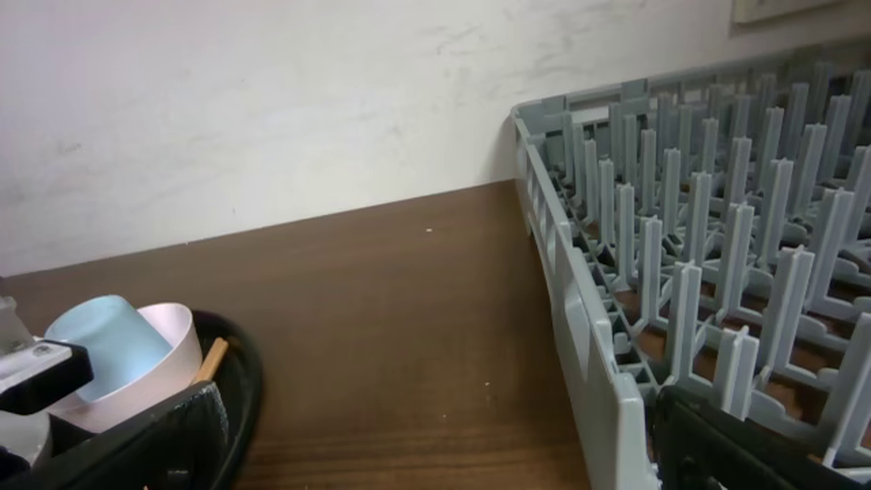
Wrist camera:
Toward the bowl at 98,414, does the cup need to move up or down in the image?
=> down
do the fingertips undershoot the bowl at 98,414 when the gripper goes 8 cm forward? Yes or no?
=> yes
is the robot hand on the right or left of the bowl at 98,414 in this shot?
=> right
